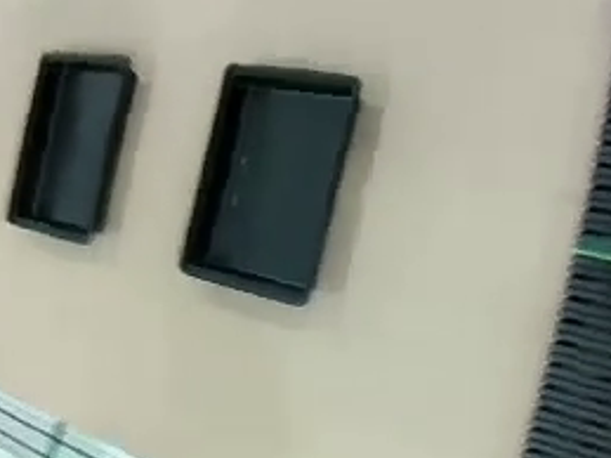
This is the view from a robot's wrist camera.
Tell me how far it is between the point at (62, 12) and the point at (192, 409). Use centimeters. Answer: 47.2
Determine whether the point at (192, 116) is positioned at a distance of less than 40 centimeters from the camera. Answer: no
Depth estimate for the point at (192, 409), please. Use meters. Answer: 0.752
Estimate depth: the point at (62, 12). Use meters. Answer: 0.912
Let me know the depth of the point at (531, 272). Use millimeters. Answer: 602
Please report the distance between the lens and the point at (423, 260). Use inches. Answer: 25.6
